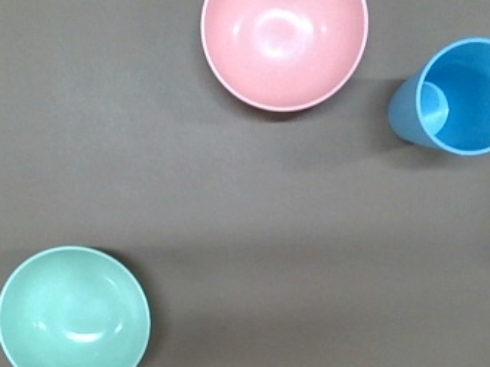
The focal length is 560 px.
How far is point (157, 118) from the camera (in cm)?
51.3
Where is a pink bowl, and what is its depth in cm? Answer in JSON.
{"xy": [284, 12], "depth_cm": 48.1}
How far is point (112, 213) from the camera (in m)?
0.529
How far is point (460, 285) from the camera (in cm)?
52.7
